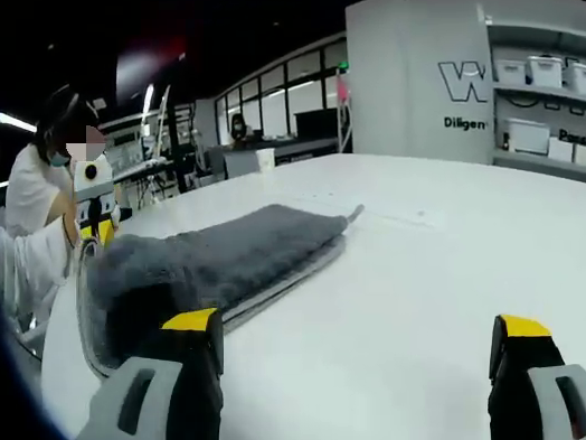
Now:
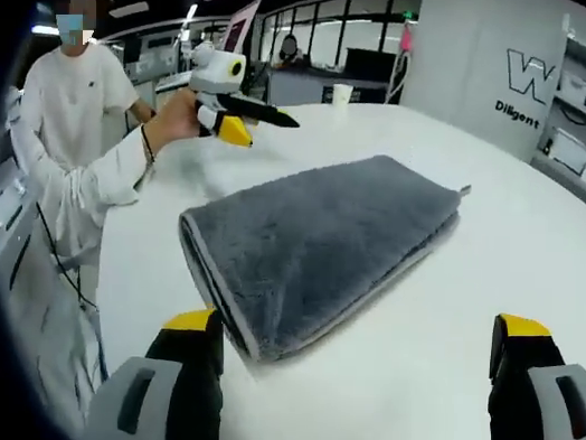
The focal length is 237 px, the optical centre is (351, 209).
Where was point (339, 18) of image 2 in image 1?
[282, 87]
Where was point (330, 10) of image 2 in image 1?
[271, 81]
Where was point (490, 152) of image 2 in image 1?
[428, 166]
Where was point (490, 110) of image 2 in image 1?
[441, 130]
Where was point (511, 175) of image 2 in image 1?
[452, 178]
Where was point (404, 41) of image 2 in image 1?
[340, 92]
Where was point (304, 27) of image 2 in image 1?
[252, 103]
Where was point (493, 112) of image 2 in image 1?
[445, 131]
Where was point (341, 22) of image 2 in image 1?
[284, 90]
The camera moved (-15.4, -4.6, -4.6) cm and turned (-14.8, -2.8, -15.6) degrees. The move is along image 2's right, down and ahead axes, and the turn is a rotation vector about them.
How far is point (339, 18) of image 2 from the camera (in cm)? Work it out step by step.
Match in image 1: (282, 87)
Lens distortion: too large to triangulate
Depth by eye ~ 354.7 cm
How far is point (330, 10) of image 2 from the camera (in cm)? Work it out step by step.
Match in image 1: (271, 81)
Lens distortion: too large to triangulate
Depth by eye ~ 359.4 cm
